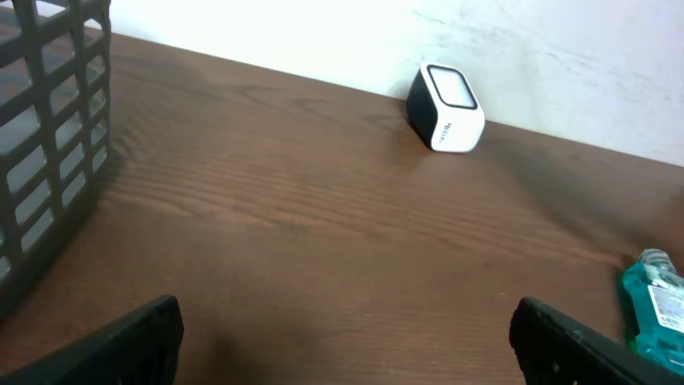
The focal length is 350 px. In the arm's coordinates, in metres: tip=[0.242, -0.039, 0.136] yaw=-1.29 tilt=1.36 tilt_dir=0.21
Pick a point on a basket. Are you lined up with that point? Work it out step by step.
Basket: at (56, 149)
Where the gripper would land, going straight down: below the image
Error right in the image: about -0.145 m
Error up in the image: about 0.106 m
Image right, in the arm's axes = (cos(yaw), sin(yaw)) = (cos(-1.29), sin(-1.29)) = (0.277, -0.961)
Image up, in the arm's axes = (-sin(yaw), cos(yaw)) = (0.961, 0.277)
Move = error right * image right + error up * image up = -0.145 * (0.277, -0.961) + 0.106 * (0.961, 0.277) = (0.062, 0.169) m
Target = tip + move = (0.242, -0.039) + (0.062, 0.169) = (0.304, 0.130) m
Distance to move = sqrt(0.062^2 + 0.169^2) = 0.180 m
Lined up (within 0.02 m)? 0.180 >= 0.02, so no
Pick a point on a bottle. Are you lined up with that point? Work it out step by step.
Bottle: at (652, 281)
Where the gripper would land, going straight down: below the image
Error right in the image: about 0.359 m
Error up in the image: about 0.164 m
Image right, in the arm's axes = (cos(yaw), sin(yaw)) = (cos(-1.29), sin(-1.29)) = (0.277, -0.961)
Image up, in the arm's axes = (-sin(yaw), cos(yaw)) = (0.961, 0.277)
Move = error right * image right + error up * image up = 0.359 * (0.277, -0.961) + 0.164 * (0.961, 0.277) = (0.257, -0.300) m
Target = tip + move = (0.242, -0.039) + (0.257, -0.300) = (0.499, -0.339) m
Distance to move = sqrt(0.257^2 + (-0.300)^2) = 0.395 m
Lined up (within 0.02 m)? 0.395 >= 0.02, so no
